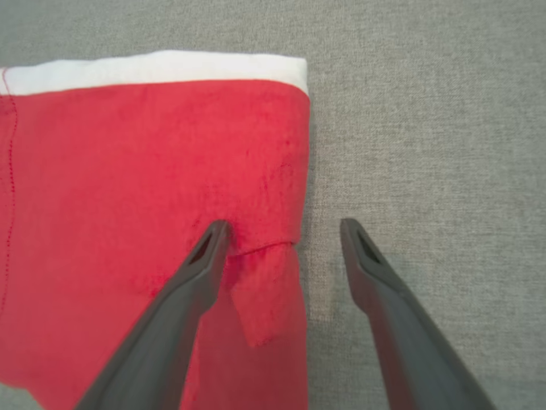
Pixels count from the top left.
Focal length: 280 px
Depth check: is the surface at (168, 180) in front of the surface at (54, 16) from the camera's point of view? (Y/N)
Answer: Y.
What's the depth of the surface at (199, 23) in this frame?
Answer: The surface at (199, 23) sits 18.6 cm from the camera.
From the camera, how far is the surface at (509, 65)?
Answer: Relative to the camera, the surface at (509, 65) sits at a depth of 13.6 cm.
Depth to the surface at (177, 86), please.
Answer: The camera is separated from the surface at (177, 86) by 12.2 cm.
The surface at (509, 65) from the surface at (54, 16), distance?
Answer: The surface at (54, 16) lies at a distance from the surface at (509, 65) of about 33.3 cm.
i need the depth for the surface at (236, 219)
Answer: The distance between the camera and the surface at (236, 219) comes out to 11.3 cm.
Give me the depth of the surface at (146, 207).
Answer: The photo places the surface at (146, 207) at a depth of 12.0 cm.
So how far is the surface at (199, 23) from the surface at (236, 219)?
Answer: The actual distance between the surface at (199, 23) and the surface at (236, 219) is close to 15.1 cm.
